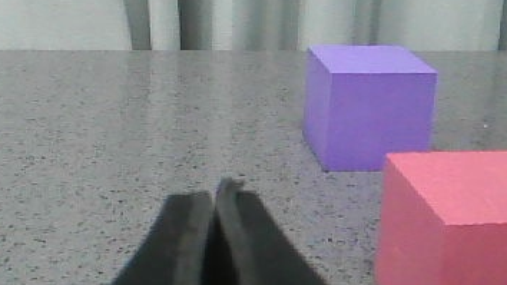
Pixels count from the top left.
1. From this vantage point, how far off is the pink-red cube located at (496,257) (millimeters)? Digits only.
235
2. Not the length, the width: how wide is the purple cube located at (368,105) (millimeters)? Digits only.
81
3. Tell me the distance from the viewpoint to the purple cube located at (368,105). Use millimeters. Digits only.
397
